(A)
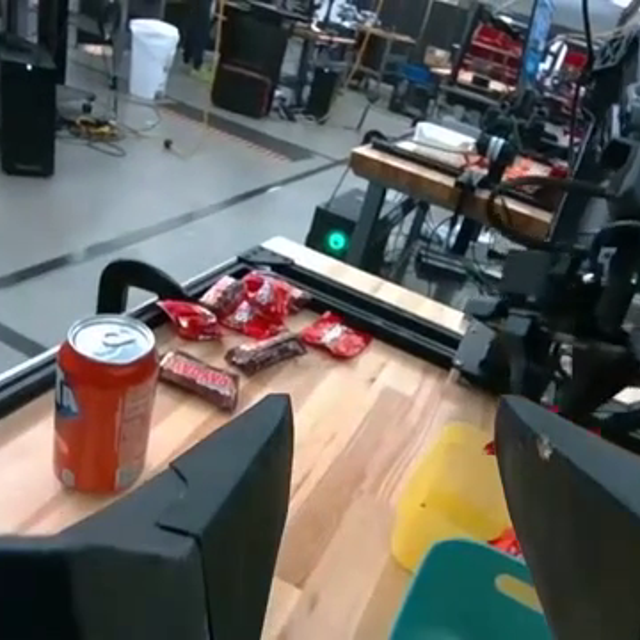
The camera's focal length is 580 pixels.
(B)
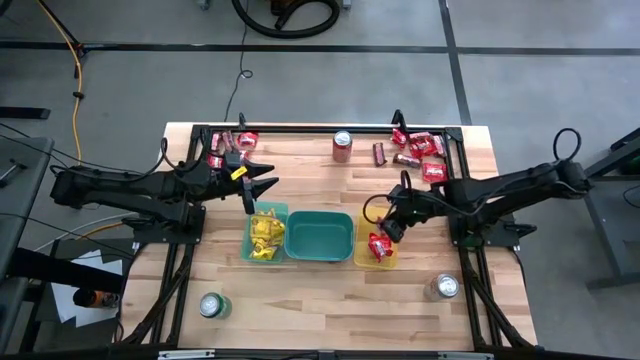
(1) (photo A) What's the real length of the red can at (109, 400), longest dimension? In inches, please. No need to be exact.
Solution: 5 in
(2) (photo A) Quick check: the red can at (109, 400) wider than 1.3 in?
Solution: Yes
